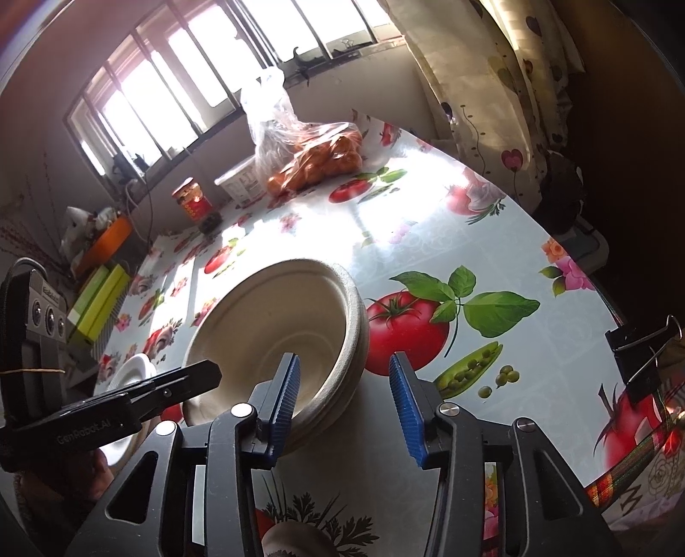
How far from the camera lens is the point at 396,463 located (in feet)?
0.39

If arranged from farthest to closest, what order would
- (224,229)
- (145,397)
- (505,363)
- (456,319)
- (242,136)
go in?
(242,136) > (224,229) > (456,319) > (505,363) > (145,397)

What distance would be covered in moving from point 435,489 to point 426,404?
6.9 cm

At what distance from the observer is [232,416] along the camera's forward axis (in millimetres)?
71

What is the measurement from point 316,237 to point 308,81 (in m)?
0.52

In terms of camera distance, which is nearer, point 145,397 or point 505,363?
point 145,397

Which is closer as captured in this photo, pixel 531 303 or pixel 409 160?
pixel 531 303

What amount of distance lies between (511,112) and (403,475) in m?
0.50

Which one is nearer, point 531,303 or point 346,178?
point 531,303

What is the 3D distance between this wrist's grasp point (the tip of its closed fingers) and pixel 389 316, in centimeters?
7.0

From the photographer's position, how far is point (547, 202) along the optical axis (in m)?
0.44

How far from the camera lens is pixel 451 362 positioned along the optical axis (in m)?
0.14

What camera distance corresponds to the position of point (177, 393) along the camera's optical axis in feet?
0.40

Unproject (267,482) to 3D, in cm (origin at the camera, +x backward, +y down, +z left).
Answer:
(-13.7, 12.8, 5.0)

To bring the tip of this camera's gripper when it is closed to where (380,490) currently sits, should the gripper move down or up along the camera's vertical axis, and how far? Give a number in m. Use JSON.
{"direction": "down", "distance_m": 0.071}

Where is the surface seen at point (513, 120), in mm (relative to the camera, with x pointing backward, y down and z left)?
(-304, -288, -289)

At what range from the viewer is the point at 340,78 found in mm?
524

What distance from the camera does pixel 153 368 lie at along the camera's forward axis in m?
0.27

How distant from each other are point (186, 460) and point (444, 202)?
0.932ft

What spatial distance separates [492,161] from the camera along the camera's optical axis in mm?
379

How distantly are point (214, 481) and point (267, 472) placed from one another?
12.5 cm

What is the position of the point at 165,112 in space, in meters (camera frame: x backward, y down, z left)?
(-0.525, -0.543, 0.535)

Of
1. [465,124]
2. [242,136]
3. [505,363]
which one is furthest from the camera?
[242,136]

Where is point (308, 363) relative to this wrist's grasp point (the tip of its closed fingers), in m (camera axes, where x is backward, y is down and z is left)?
(-0.045, 0.013, 0.024)

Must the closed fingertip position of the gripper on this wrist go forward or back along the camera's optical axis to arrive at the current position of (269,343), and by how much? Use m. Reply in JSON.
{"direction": "forward", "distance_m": 0.061}

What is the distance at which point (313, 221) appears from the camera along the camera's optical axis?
343mm

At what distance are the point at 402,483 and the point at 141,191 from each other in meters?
1.00
